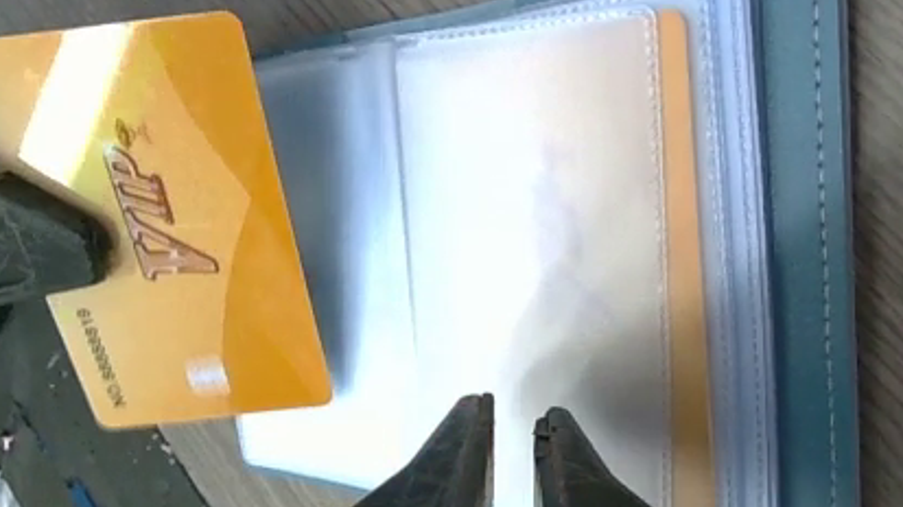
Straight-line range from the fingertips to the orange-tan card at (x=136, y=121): 0.089 m.
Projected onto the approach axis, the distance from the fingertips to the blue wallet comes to 0.044 m.
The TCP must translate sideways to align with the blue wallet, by 0.008 m left.
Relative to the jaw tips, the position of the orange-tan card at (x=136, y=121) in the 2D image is higher.
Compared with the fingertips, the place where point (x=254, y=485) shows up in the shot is lower.
